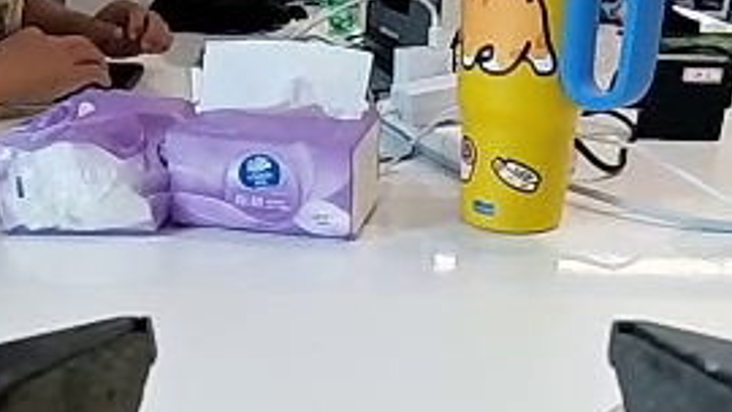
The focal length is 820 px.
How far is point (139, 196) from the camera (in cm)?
49.2
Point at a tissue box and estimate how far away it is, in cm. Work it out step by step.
Location: (256, 172)
Edges: (271, 112), (271, 231)
Span in pixels = 231 − 112 = 119 px
True span ≈ 7.3 cm
Depth = focal length × true span ÷ span in pixels = 820 × 7.3 ÷ 119 = 50.3 cm
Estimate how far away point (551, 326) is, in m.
0.394
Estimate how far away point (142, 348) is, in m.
0.094
